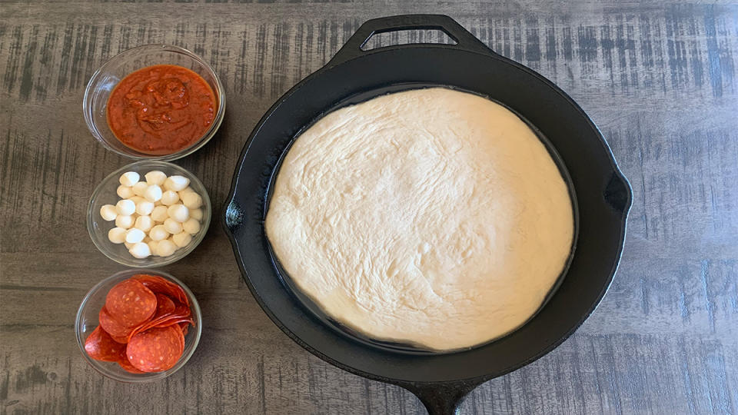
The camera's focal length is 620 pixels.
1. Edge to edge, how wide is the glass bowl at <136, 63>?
123 millimeters.
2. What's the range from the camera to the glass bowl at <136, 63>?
560 millimeters.
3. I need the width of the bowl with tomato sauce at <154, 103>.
121 millimeters.
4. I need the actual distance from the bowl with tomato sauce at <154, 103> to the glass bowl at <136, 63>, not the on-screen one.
61 millimeters.
